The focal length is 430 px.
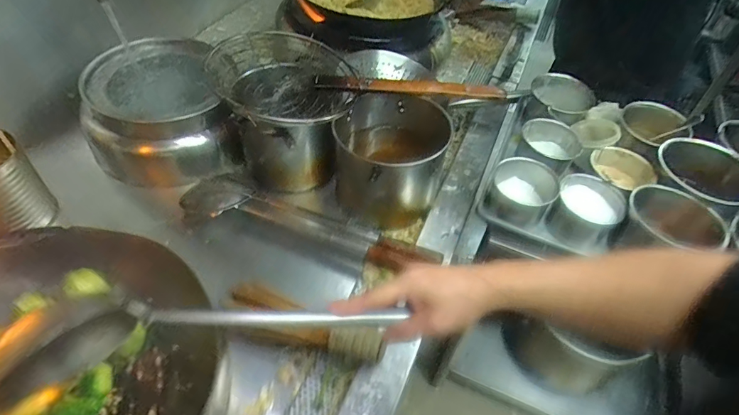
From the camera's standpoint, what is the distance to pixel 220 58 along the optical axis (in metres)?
0.959

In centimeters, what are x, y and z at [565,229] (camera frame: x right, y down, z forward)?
(36.1, 4.0, 78.5)

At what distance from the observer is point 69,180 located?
906 millimetres

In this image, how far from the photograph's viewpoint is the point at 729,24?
1730 millimetres

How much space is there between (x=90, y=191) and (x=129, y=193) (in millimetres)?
76

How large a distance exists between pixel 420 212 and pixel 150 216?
2.072 feet

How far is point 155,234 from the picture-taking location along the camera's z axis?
1.021 meters

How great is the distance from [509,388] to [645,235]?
77.9cm

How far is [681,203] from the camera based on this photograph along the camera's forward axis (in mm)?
777

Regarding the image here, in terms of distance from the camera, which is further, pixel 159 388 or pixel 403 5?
pixel 403 5

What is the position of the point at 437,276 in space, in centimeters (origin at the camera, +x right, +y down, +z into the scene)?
(6.8, 6.9, 42.7)

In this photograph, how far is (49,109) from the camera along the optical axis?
1.287 meters

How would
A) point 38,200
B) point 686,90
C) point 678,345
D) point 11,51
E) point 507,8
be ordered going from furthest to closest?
point 686,90, point 507,8, point 11,51, point 38,200, point 678,345

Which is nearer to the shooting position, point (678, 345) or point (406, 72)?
point (678, 345)

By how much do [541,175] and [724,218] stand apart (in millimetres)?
313

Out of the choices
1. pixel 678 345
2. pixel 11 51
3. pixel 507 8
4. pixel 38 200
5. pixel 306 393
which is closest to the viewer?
pixel 678 345

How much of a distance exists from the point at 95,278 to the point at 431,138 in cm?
68.9

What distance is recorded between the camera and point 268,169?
94.8cm

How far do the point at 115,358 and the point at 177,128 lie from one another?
522 mm

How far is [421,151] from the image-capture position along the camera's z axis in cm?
99.0

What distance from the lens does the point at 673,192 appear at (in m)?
0.788

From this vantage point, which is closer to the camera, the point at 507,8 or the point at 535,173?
the point at 535,173

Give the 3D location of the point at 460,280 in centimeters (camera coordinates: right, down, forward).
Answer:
(9.0, 7.3, 42.5)
